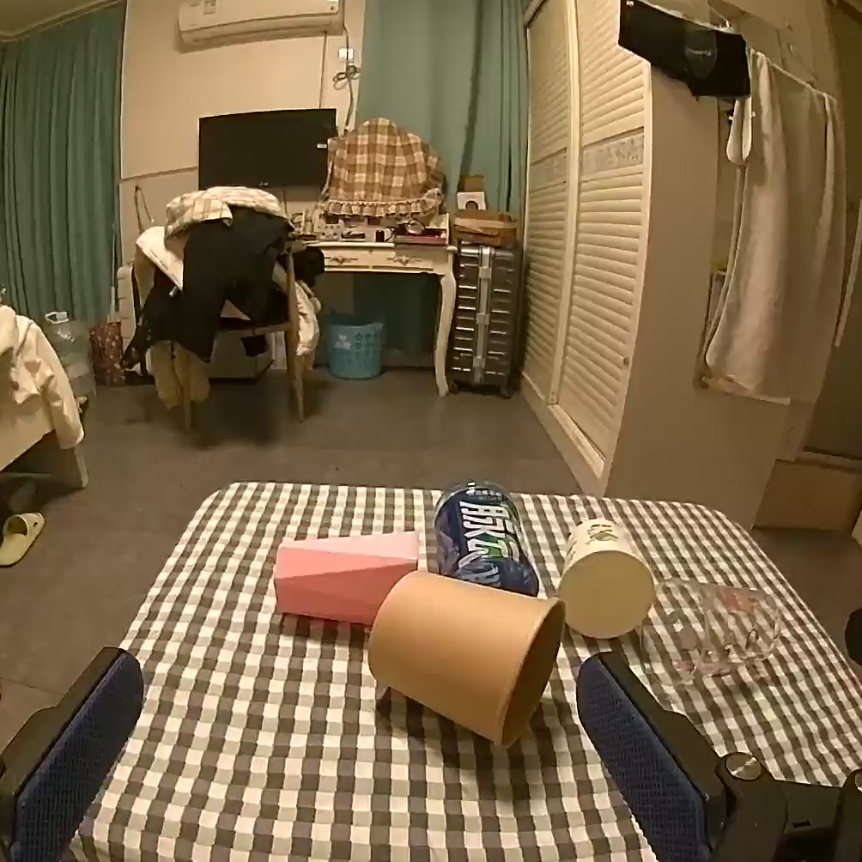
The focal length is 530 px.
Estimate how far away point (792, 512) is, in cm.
137.0
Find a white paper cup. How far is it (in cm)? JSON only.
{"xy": [604, 584], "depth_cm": 33.3}
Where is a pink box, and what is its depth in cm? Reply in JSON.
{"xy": [336, 576], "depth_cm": 34.0}
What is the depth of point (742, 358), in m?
1.101
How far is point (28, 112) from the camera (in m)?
2.181
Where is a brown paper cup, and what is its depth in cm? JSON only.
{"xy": [475, 653], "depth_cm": 24.7}
